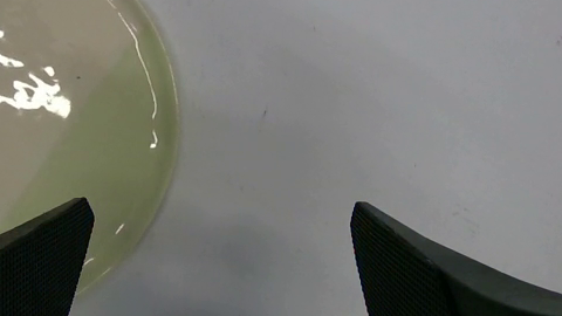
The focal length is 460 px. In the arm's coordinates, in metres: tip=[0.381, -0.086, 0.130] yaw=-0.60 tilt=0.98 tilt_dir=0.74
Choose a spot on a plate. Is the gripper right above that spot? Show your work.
Plate: at (21, 91)
Going straight down, the gripper lands at: (160, 196)
Gap right in the image ≈ -0.076 m
Gap up in the image ≈ 0.054 m
Image right, in the arm's axes = (cos(yaw), sin(yaw)) = (cos(-0.60), sin(-0.60)) = (0.825, -0.565)
Image up, in the arm's axes = (-sin(yaw), cos(yaw)) = (0.565, 0.825)
Move = gap right × image right + gap up × image up = -0.076 × (0.825, -0.565) + 0.054 × (0.565, 0.825) = (-0.032, 0.087) m
Goal = tip + move = (0.381, -0.086) + (-0.032, 0.087) = (0.349, 0.001) m
Distance to move = √((-0.032)² + 0.087²) = 0.093 m
Lined up (within 0.02 m)? 0.093 ≥ 0.02, so no
